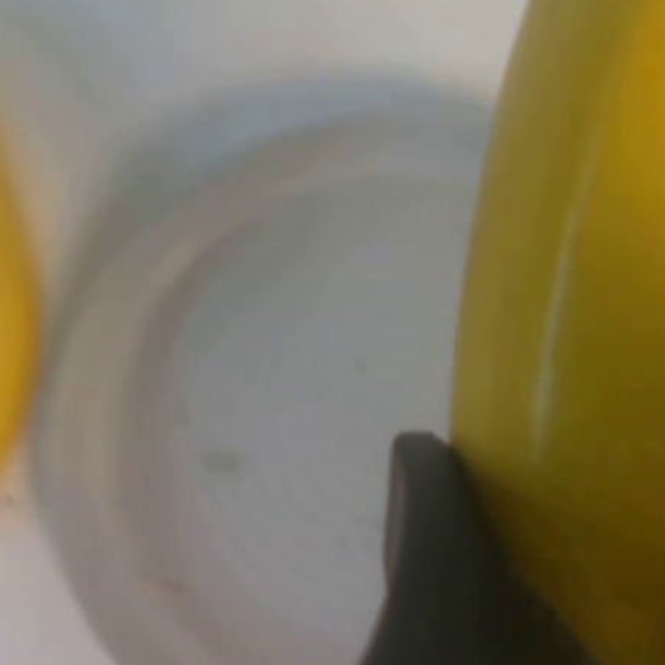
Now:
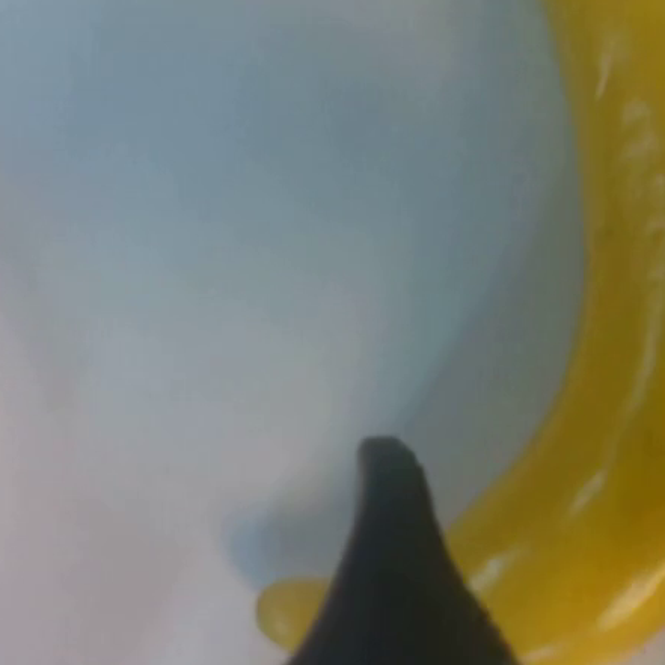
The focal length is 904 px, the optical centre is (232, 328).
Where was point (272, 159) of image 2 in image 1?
out of view
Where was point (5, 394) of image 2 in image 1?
out of view
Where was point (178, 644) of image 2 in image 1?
out of view
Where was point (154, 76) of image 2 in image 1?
out of view
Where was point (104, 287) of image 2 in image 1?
out of view
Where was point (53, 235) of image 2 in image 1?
out of view
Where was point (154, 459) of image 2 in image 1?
out of view
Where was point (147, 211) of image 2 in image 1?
out of view
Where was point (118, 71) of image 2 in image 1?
out of view
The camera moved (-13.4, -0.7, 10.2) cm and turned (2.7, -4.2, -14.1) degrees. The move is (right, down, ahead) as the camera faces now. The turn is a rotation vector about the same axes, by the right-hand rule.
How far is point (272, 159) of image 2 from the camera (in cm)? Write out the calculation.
Same point in image 1: out of view, so can't triangulate
Depth: about 19.7 cm
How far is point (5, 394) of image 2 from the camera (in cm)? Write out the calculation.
Same point in image 1: out of view, so can't triangulate
Depth: about 20.0 cm
